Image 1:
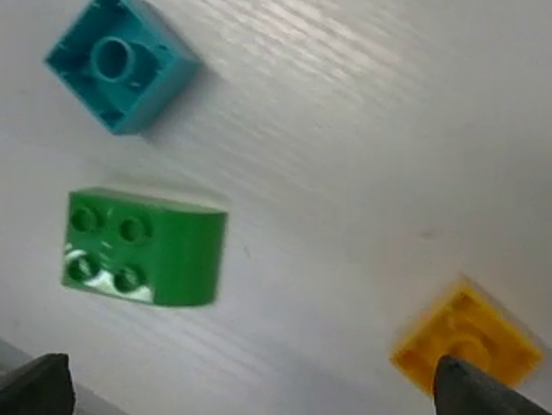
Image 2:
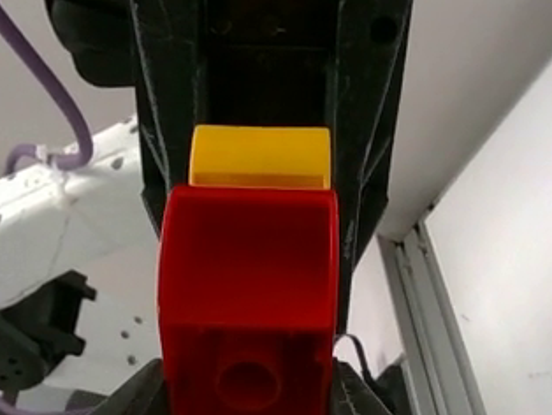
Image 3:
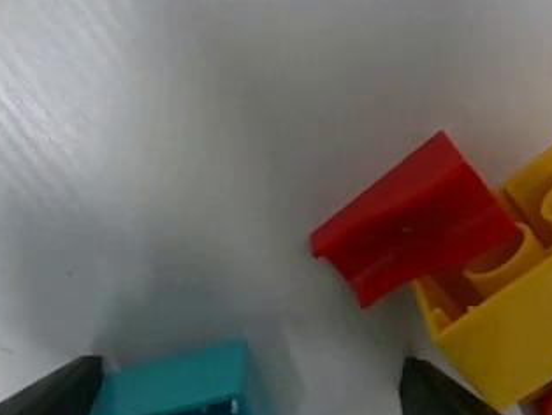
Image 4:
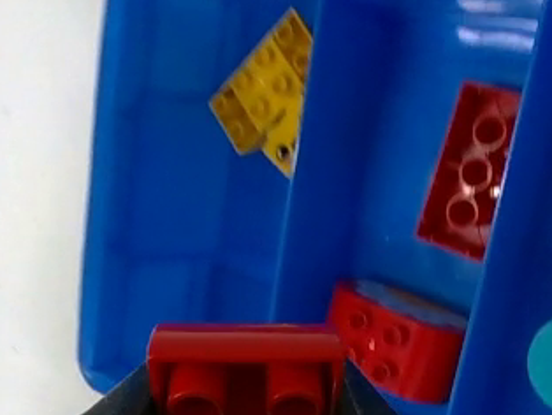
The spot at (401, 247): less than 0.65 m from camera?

yes

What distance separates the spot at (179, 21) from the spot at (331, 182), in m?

approx. 0.100 m

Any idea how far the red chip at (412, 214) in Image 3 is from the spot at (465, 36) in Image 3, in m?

approx. 0.031 m

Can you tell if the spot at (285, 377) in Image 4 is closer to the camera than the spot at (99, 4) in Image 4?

yes

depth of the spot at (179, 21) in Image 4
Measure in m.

approx. 0.317 m

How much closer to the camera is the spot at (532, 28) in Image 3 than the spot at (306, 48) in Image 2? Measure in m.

0.091 m

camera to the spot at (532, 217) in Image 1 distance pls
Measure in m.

approx. 0.210 m

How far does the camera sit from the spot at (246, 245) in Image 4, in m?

approx. 0.359 m

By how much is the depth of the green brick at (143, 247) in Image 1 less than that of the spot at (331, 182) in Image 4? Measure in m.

0.079 m

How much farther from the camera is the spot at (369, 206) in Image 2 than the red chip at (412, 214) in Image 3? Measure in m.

0.099 m

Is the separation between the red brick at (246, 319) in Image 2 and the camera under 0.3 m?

yes

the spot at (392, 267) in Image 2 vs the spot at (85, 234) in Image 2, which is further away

the spot at (392, 267) in Image 2

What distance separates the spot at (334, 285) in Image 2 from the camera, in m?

approx. 0.123 m

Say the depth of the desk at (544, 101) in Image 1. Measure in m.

approx. 0.207 m

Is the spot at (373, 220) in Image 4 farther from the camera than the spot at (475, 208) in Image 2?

no

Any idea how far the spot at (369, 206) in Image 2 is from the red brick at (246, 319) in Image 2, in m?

approx. 0.105 m

